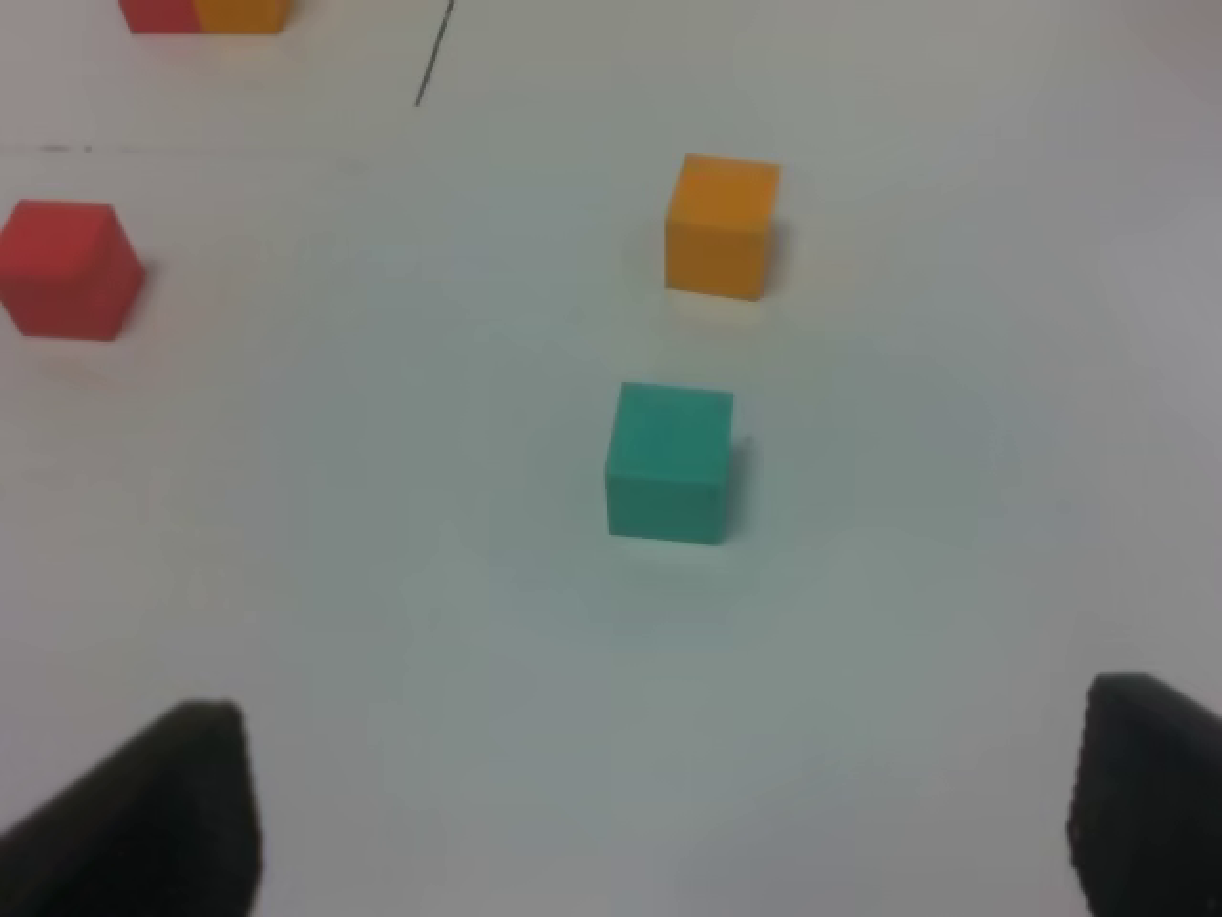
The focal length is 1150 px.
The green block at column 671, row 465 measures 41 millimeters across.
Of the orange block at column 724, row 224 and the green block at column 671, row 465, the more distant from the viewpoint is the orange block.
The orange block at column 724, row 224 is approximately 42 millimeters in width.
